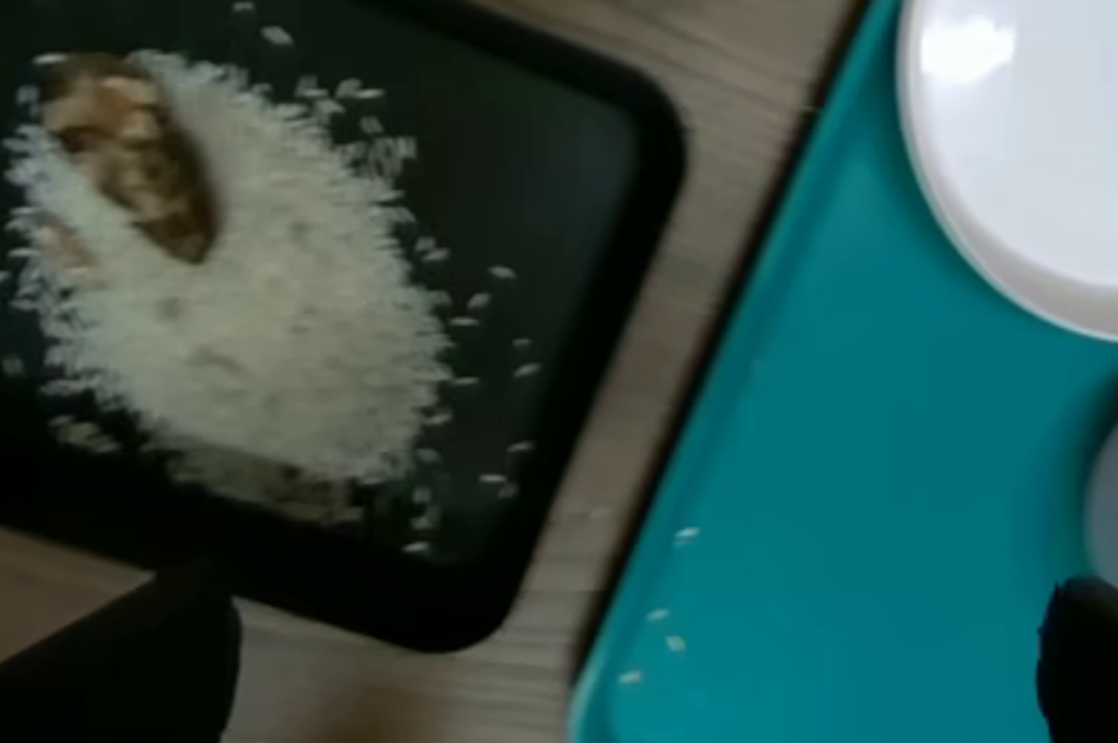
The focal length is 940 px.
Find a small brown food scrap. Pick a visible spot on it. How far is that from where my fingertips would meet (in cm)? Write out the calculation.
Where the fingertips would meet: at (633, 613), depth ≈ 9.5 cm
Small brown food scrap: at (110, 125), depth ≈ 26.4 cm
Ahead = object depth - fingertip depth = 26.4 - 9.5 = 16.9 cm
Right of the fingertips ≈ -15.0 cm
Down from the fingertips ≈ -7.8 cm
Distance = √(ahead² + right² + down²) = √(16.9² + (-15.0)² + (-7.8)²) = 23.9 cm
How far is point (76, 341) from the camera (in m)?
0.290
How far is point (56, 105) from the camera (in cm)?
26.3
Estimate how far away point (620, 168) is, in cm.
30.0
